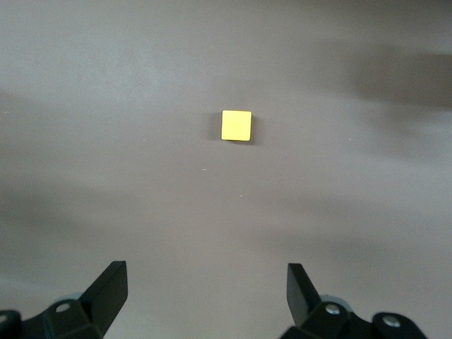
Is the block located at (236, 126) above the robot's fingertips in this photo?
Yes.
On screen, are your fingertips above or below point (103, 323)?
Above.
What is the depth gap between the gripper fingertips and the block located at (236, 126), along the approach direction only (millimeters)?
~322 mm.
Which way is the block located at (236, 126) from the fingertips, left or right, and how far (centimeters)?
3 cm to the right.
